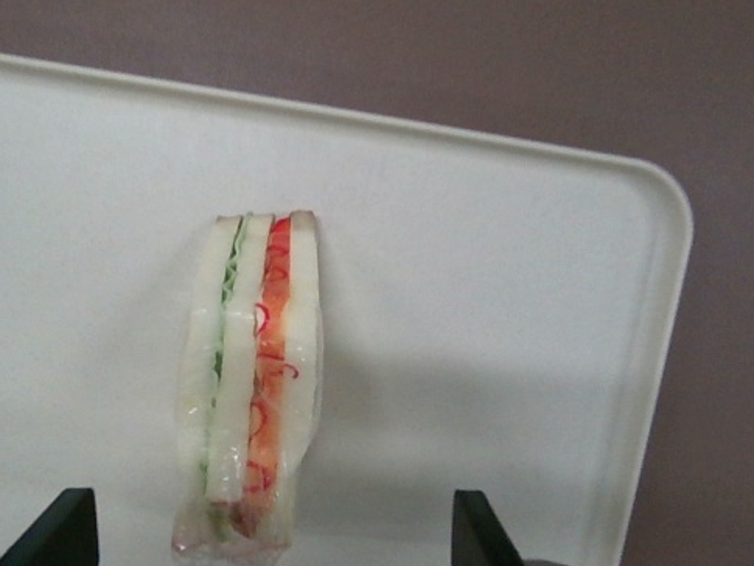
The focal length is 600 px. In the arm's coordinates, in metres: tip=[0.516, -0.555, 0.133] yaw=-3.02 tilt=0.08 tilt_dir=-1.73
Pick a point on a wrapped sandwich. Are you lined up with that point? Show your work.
Wrapped sandwich: at (252, 389)
Spot straight below the gripper: (284, 454)
Error right in the image ≈ -0.012 m
Error up in the image ≈ 0.019 m
Image right, in the arm's axes = (cos(yaw), sin(yaw)) = (cos(-3.02), sin(-3.02)) = (-0.993, -0.121)
Image up, in the arm's axes = (-sin(yaw), cos(yaw)) = (0.121, -0.993)
Move = error right × image right + error up × image up = -0.012 × (-0.993, -0.121) + 0.019 × (0.121, -0.993) = (0.014, -0.017) m
New position = tip + move = (0.516, -0.555) + (0.014, -0.017) = (0.530, -0.572) m
Length of the move = √(0.014² + (-0.017)²) = 0.022 m
Lined up (within 0.02 m)? 0.022 ≥ 0.02, so no
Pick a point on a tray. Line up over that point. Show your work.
Tray: at (490, 313)
Spot straight below the gripper: (284, 454)
Error right in the image ≈ 0.095 m
Error up in the image ≈ 0.037 m
Image right, in the arm's axes = (cos(yaw), sin(yaw)) = (cos(-3.02), sin(-3.02)) = (-0.993, -0.121)
Image up, in the arm's axes = (-sin(yaw), cos(yaw)) = (0.121, -0.993)
Move = error right × image right + error up × image up = 0.095 × (-0.993, -0.121) + 0.037 × (0.121, -0.993) = (-0.090, -0.048) m
New position = tip + move = (0.516, -0.555) + (-0.090, -0.048) = (0.426, -0.603) m
Length of the move = √((-0.090)² + (-0.048)²) = 0.102 m
Lined up before moving (within 0.02 m)? 0.102 ≥ 0.02, so no
